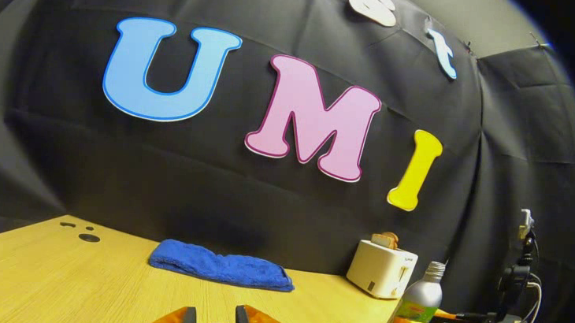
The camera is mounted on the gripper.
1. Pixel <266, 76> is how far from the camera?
around 69.1 centimetres
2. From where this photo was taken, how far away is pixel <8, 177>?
around 37.5 centimetres
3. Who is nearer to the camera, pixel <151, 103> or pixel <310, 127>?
pixel <151, 103>
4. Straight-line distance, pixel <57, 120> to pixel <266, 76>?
around 60.4 centimetres
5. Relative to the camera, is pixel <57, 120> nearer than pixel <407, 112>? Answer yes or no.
yes
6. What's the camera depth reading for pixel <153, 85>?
around 57.4 centimetres
